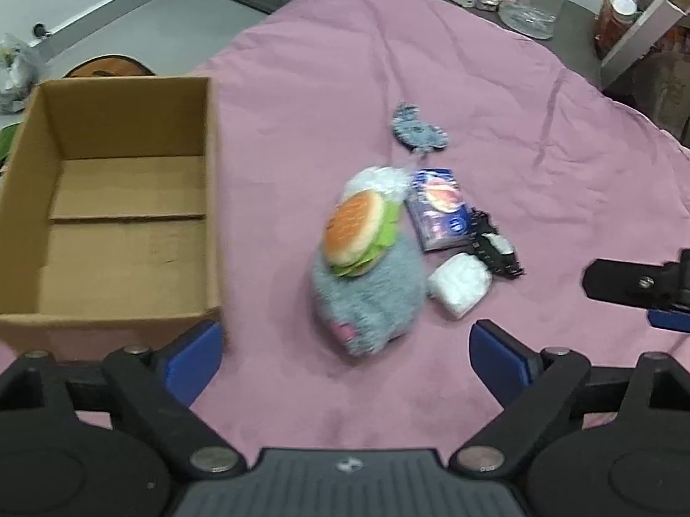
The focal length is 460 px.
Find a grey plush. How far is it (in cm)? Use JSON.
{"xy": [381, 302], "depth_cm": 28.5}
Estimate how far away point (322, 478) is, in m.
0.056
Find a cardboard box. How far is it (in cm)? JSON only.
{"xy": [99, 258], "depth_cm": 31.4}
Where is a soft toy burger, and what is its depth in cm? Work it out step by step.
Position in the image: (360, 230)
Edges: (329, 265), (387, 201)
Size in pixels = sqrt((387 - 329)**2 + (265 - 201)**2) = 86 px
Actual size ~ 5.4 cm
Distance = focal length * actual size / size in pixels = 460 * 5.4 / 86 = 28.9 cm
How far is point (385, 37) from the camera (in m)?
0.552
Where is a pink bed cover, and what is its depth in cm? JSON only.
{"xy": [574, 175], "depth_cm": 46.8}
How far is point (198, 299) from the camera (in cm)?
31.4
